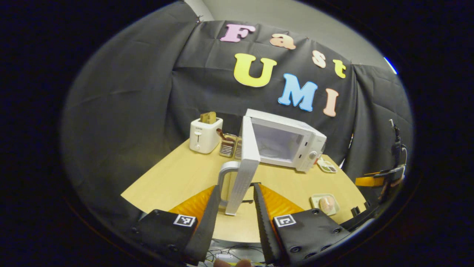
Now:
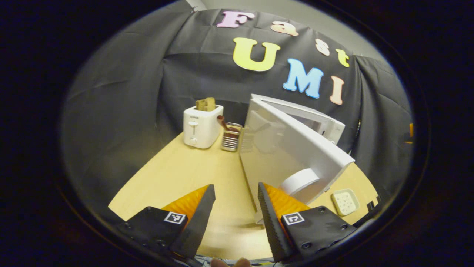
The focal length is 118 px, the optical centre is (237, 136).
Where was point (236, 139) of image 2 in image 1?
[231, 147]
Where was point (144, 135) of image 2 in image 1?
[154, 139]
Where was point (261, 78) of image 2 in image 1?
[259, 92]
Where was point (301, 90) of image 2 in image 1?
[295, 104]
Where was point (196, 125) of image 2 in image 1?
[200, 135]
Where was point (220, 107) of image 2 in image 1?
[220, 120]
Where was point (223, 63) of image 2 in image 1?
[224, 78]
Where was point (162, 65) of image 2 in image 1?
[171, 77]
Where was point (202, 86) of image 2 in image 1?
[205, 99]
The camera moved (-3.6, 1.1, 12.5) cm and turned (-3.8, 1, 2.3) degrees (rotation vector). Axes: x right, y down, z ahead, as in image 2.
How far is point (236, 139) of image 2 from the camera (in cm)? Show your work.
Same point in image 1: (231, 147)
Lens distortion: small
Without the rotation = (231, 147) rotated by (3.8, -1, -2.3) degrees = (229, 139)
Shift in x = 229 − 236 = -7 px, too small to triangulate
Estimated depth ≈ 50.5 cm
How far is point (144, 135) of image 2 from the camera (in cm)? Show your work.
Same point in image 1: (154, 139)
Lens distortion: too large to triangulate
Estimated depth ≈ 62.2 cm
